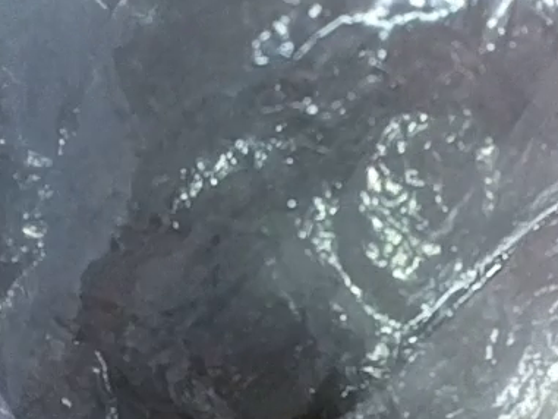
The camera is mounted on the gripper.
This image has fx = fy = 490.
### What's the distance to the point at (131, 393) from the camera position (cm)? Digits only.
8.5

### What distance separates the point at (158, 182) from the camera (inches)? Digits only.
3.4

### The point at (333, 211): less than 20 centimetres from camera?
Yes

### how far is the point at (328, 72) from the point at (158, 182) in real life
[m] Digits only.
0.037

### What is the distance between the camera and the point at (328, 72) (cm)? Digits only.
9.0

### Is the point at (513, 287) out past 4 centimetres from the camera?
Yes

